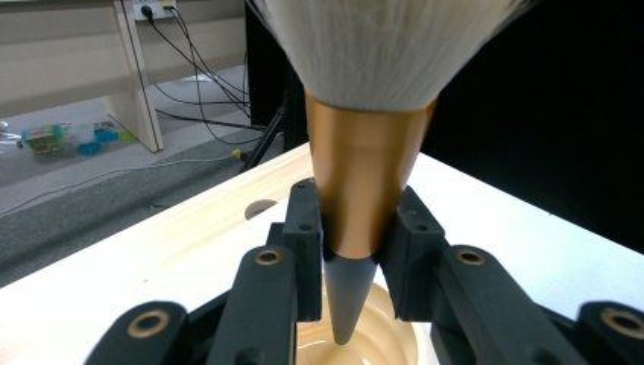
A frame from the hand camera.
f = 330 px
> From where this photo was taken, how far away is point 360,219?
8.1cm
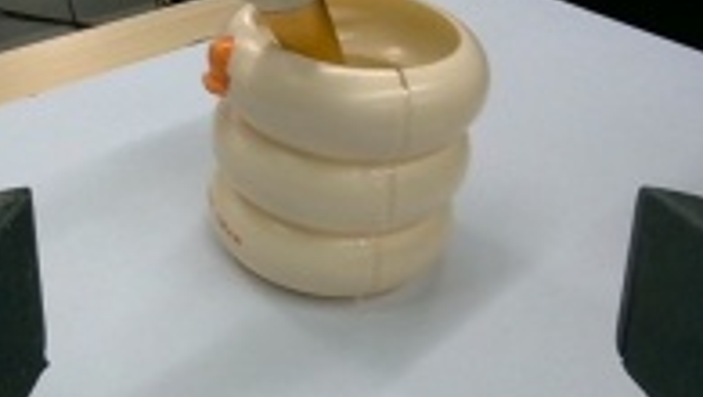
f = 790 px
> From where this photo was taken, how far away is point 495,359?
30.1cm
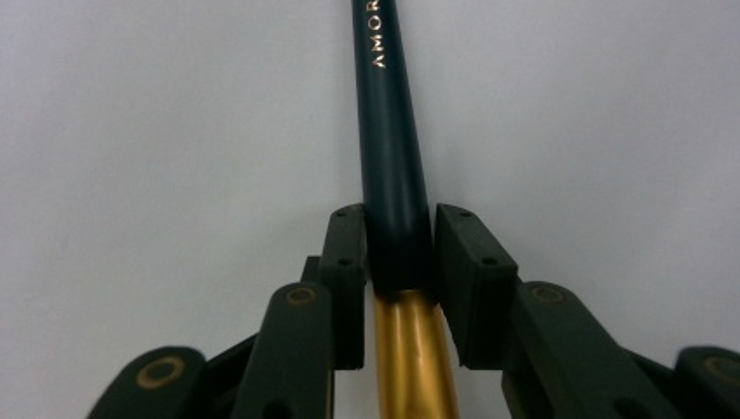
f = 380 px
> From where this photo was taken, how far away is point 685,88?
10.4cm
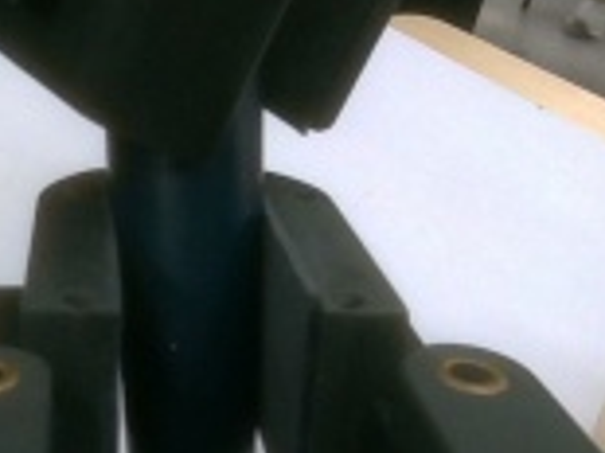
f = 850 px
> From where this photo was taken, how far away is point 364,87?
51.6cm
